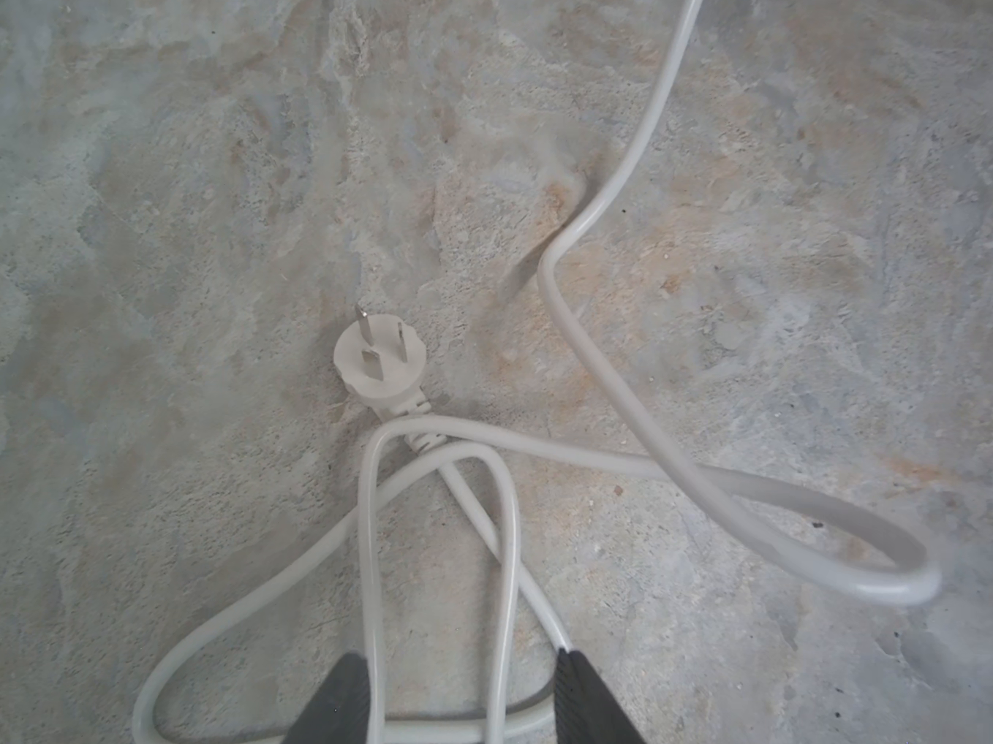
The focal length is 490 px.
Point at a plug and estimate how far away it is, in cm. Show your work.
Position in the image: (380, 351)
Edges: (376, 314), (385, 421)
Size in pixels = √((385 − 376)² + (421 − 314)²) = 107 px
Actual size ≈ 4.3 cm
Distance = focal length × actual size ÷ size in pixels = 490 × 4.3 ÷ 107 = 19.7 cm
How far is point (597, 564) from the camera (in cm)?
19.5
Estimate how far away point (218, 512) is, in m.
0.200
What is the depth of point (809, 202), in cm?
21.8
